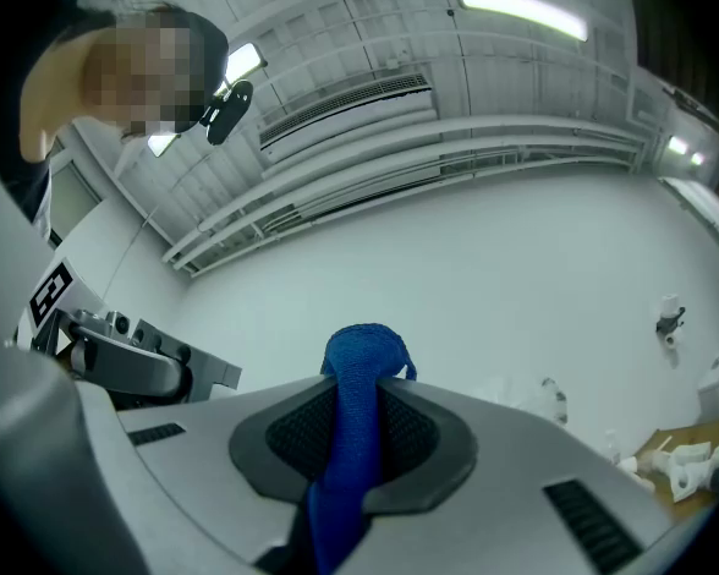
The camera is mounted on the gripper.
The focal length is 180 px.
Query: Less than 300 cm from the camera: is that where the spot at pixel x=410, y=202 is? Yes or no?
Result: Yes.
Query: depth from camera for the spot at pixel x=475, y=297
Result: Around 74.9 cm.
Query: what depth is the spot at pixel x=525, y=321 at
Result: I'd estimate 60.5 cm.
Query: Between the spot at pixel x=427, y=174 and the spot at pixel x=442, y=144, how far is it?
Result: About 26.9 cm apart.
